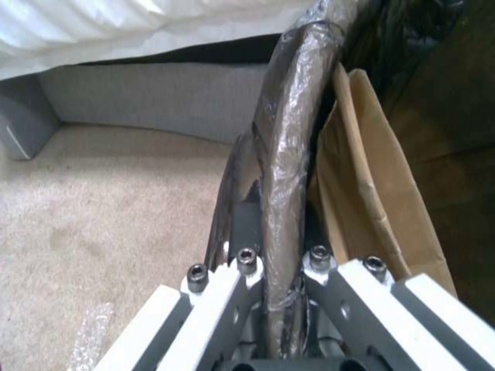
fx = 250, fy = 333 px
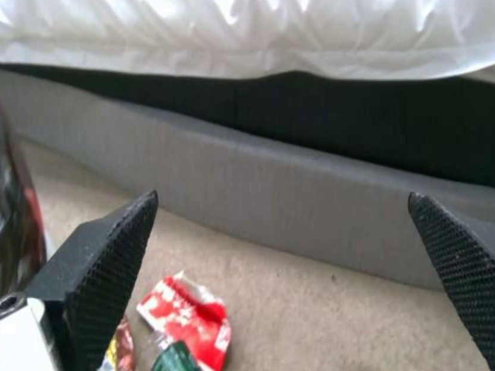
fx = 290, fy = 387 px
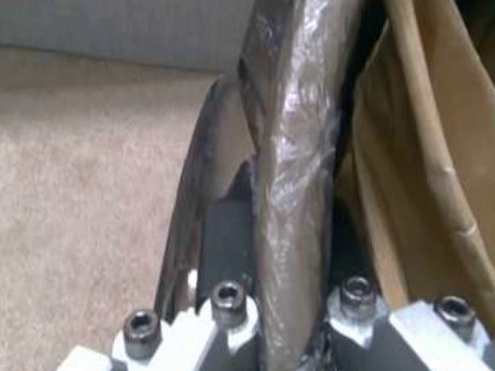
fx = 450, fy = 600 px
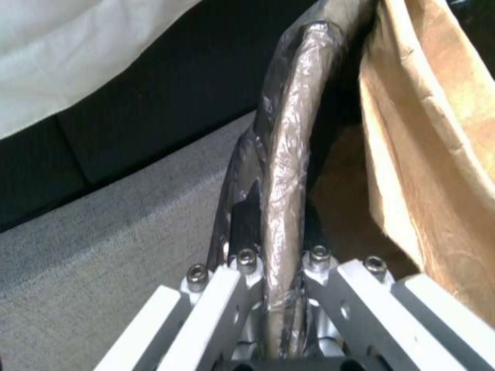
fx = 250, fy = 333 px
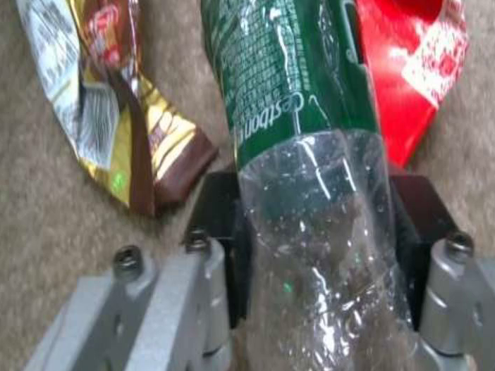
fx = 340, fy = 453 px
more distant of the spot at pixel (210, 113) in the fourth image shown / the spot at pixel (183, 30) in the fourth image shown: the spot at pixel (210, 113) in the fourth image shown
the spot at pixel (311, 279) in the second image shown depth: 58 cm
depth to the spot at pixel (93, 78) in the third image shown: 58 cm
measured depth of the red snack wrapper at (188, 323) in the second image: 46 cm
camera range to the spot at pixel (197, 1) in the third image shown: 57 cm
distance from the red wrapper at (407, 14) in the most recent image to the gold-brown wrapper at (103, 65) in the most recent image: 13 cm
